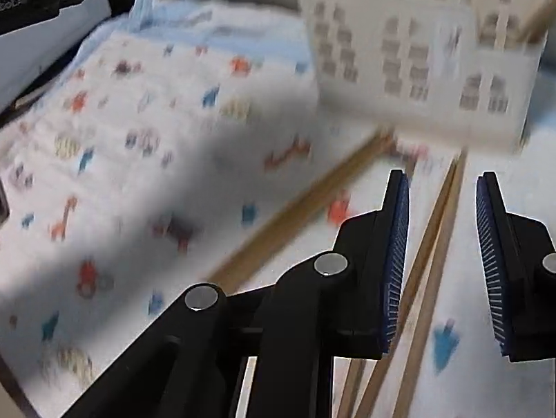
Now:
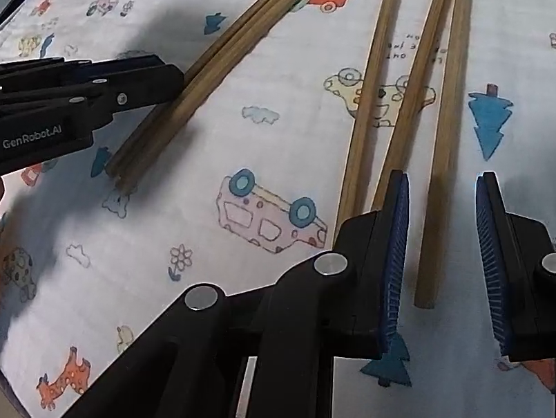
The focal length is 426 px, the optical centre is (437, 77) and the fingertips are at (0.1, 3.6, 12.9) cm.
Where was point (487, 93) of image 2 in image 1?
[446, 328]
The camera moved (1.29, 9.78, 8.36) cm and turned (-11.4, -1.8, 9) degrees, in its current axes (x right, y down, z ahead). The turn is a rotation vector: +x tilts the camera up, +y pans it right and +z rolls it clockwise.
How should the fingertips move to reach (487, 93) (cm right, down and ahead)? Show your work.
Same point in image 1: (446, 328)
Lens distortion: too large to triangulate
Depth by eye ≈ 17.4 cm
Right of the camera = (x - centre x) * depth / focal length = (487 - 437) * 17.4 / 426 = 2.0 cm
Down from the camera = (y - centre y) * depth / focal length = (93 - 77) * 17.4 / 426 = 0.7 cm
Offset = (right, down, depth) - fingertips = (2.0, 0.7, 17.4) - (0.1, 3.6, 12.9) = (1.9, -2.9, 4.5) cm
Between the fingers? no
